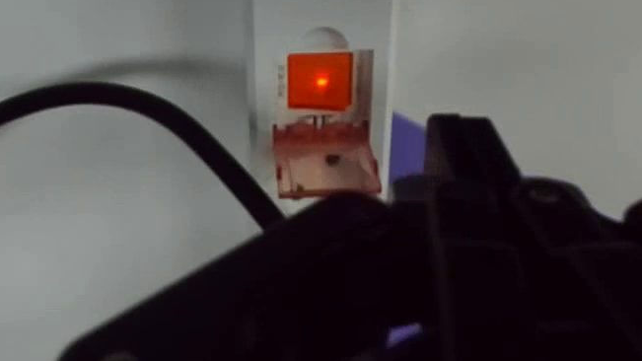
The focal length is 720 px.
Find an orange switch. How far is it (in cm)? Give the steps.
Position in the image: (318, 72)
Edges: (288, 81), (352, 81)
Size in the image = 352 - 288 = 64 px
True size ≈ 2.1 cm
Depth = focal length · true size / size in the image = 720 · 2.1 / 64 = 23.6 cm
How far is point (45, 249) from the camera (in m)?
0.295
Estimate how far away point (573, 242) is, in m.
0.110
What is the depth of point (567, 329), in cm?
9.7
